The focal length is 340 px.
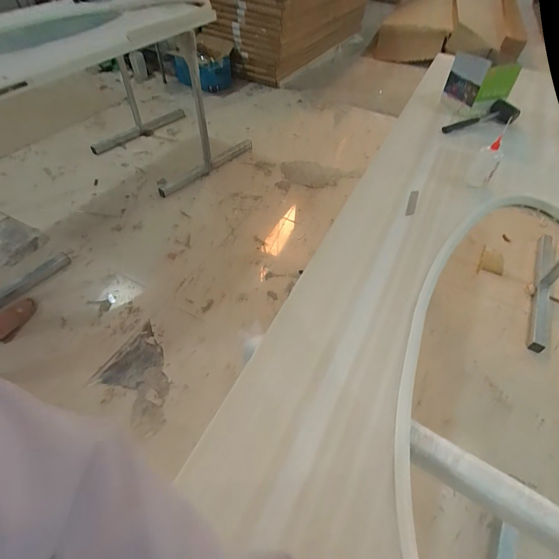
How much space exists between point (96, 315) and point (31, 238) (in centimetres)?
65.4

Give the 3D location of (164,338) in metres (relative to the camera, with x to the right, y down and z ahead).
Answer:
(-0.503, 0.257, 1.508)

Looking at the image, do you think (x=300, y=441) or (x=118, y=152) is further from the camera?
(x=118, y=152)

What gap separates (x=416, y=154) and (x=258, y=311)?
97.7 centimetres

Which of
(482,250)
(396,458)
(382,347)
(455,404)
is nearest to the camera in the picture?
(396,458)

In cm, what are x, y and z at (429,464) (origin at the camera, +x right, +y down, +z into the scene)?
(22.2, 27.4, 51.0)

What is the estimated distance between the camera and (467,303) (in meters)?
1.678

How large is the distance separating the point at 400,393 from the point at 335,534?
209mm

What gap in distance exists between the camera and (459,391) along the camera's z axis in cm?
142.1

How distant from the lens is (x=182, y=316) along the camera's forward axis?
161.1 centimetres

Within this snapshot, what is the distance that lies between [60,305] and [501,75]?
191.6cm

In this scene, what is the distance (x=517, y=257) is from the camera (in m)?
1.926

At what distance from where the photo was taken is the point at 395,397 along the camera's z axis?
519 mm

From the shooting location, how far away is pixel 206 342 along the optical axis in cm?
152.8

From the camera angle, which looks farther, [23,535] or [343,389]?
[343,389]

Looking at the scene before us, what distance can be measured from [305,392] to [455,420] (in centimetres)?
110.3

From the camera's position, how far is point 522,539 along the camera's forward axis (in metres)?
1.067

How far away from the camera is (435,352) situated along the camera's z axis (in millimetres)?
1520

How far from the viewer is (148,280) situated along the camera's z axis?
1.745 metres

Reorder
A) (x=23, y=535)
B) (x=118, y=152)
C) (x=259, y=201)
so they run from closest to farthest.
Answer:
(x=23, y=535)
(x=259, y=201)
(x=118, y=152)

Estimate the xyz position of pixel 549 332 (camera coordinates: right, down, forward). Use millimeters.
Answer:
(1258, 248, 1605)

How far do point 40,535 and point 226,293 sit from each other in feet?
5.207
